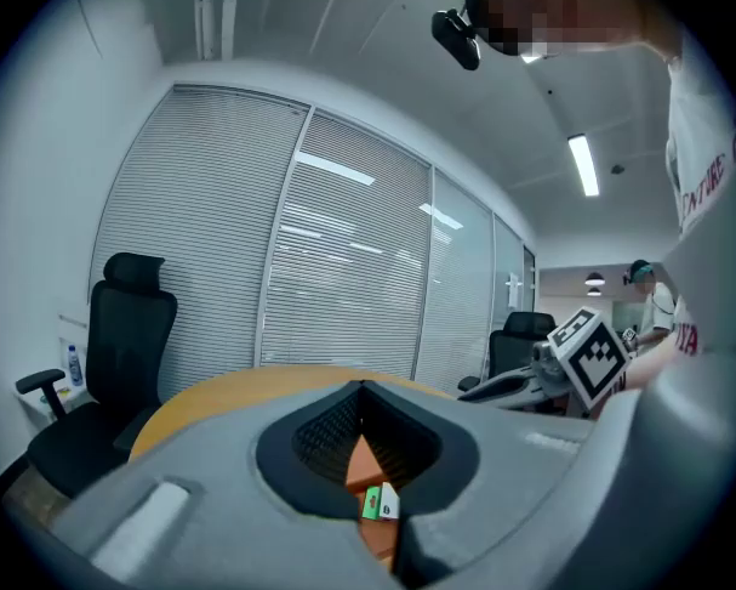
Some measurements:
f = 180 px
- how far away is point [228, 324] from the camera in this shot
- 799 mm.
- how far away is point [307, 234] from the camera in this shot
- 967 mm.
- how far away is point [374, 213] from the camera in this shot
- 1159 mm.
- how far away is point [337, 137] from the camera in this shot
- 1016 mm.
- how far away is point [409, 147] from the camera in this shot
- 1258 mm.
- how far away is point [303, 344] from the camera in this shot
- 974 mm.
